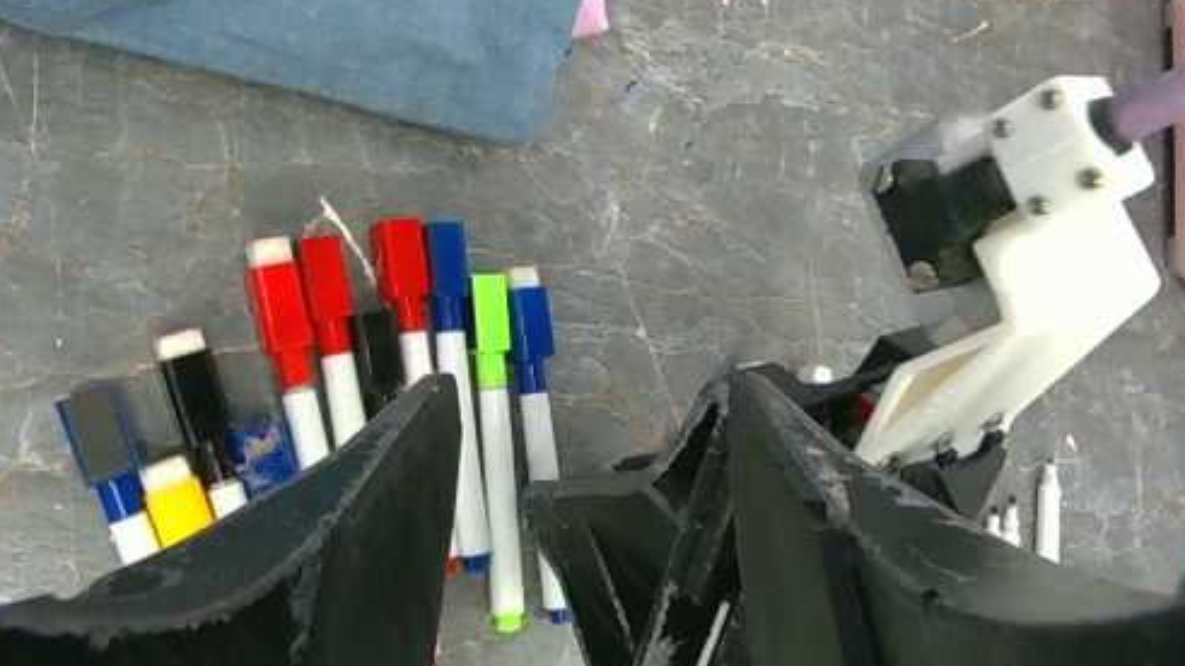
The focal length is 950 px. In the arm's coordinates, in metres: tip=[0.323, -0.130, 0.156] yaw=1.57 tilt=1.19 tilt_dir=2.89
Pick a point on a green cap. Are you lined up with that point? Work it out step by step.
Green cap: at (491, 312)
Going straight down, the gripper lands at: (325, 446)
Gap right in the picture ≈ 0.044 m
Gap up in the picture ≈ 0.041 m
Picture right, in the arm's axes = (cos(yaw), sin(yaw)) = (cos(1.57), sin(1.57)) = (0.001, 1.000)
Picture up, in the arm's axes = (-sin(yaw), cos(yaw)) = (-1.000, 0.001)
Move = gap right · picture right + gap up · picture up = 0.044 · (0.001, 1.000) + 0.041 · (-1.000, 0.001) = (-0.041, 0.044) m
Target = tip + move = (0.323, -0.130) + (-0.041, 0.044) = (0.282, -0.086) m
Distance to move = √((-0.041)² + 0.044²) = 0.060 m
Lined up (within 0.02 m)? 0.060 ≥ 0.02, so no
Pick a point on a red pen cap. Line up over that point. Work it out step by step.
Red pen cap: at (278, 295)
Going straight down, the gripper lands at: (325, 446)
Gap right in the picture ≈ -0.019 m
Gap up in the picture ≈ 0.039 m
Picture right, in the arm's axes = (cos(yaw), sin(yaw)) = (cos(1.57), sin(1.57)) = (0.001, 1.000)
Picture up, in the arm's axes = (-sin(yaw), cos(yaw)) = (-1.000, 0.001)
Move = gap right · picture right + gap up · picture up = -0.019 · (0.001, 1.000) + 0.039 · (-1.000, 0.001) = (-0.039, -0.019) m
Target = tip + move = (0.323, -0.130) + (-0.039, -0.019) = (0.284, -0.149) m
Distance to move = √((-0.039)² + (-0.019)²) = 0.043 m
Already lined up (within 0.02 m)? 0.043 ≥ 0.02, so no
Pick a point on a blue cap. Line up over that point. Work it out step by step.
Blue cap: at (442, 235)
Going straight down, the gripper lands at: (325, 446)
Gap right in the picture ≈ 0.027 m
Gap up in the picture ≈ 0.063 m
Picture right, in the arm's axes = (cos(yaw), sin(yaw)) = (cos(1.57), sin(1.57)) = (0.001, 1.000)
Picture up, in the arm's axes = (-sin(yaw), cos(yaw)) = (-1.000, 0.001)
Move = gap right · picture right + gap up · picture up = 0.027 · (0.001, 1.000) + 0.063 · (-1.000, 0.001) = (-0.063, 0.027) m
Target = tip + move = (0.323, -0.130) + (-0.063, 0.027) = (0.260, -0.103) m
Distance to move = √((-0.063)² + 0.027²) = 0.069 m
Already lined up (within 0.02 m)? 0.069 ≥ 0.02, so no
